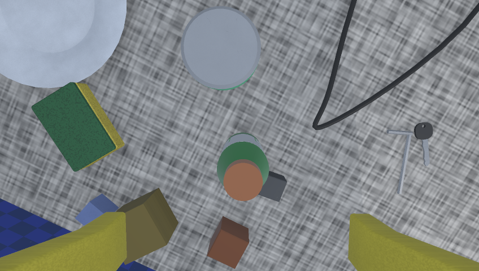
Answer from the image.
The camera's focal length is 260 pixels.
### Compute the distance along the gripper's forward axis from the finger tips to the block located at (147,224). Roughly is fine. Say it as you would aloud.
fifteen centimetres

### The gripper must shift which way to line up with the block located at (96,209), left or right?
left

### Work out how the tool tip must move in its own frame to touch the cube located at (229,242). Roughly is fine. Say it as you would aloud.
left one centimetre, down nine centimetres, forward seventeen centimetres

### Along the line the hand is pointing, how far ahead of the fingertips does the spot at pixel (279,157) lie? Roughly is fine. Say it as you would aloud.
twenty centimetres

